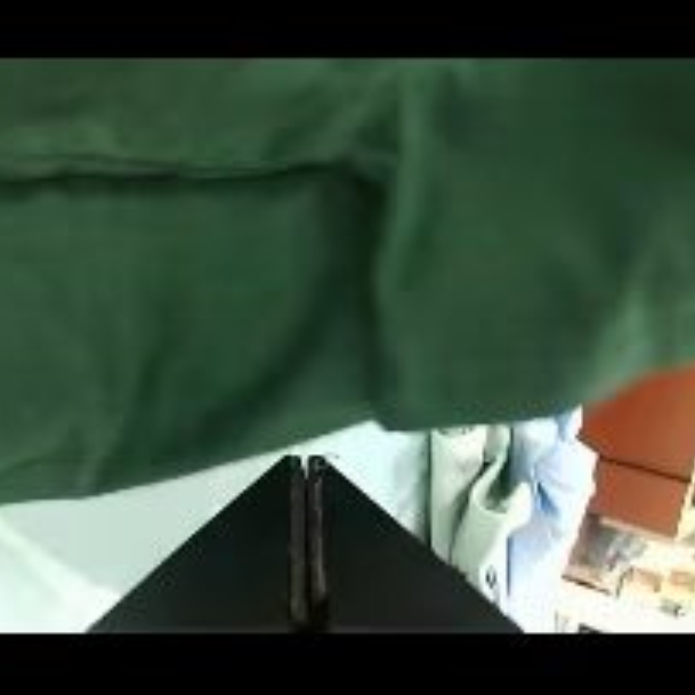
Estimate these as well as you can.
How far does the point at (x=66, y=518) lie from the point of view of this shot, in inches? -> 9.6 inches
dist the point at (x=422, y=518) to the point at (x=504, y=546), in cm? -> 8.8 centimeters
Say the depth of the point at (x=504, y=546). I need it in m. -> 0.594 meters
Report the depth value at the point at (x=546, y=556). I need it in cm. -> 62.5 centimeters
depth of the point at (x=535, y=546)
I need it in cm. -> 62.2 centimeters
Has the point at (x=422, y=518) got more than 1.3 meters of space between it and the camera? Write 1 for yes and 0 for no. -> 0
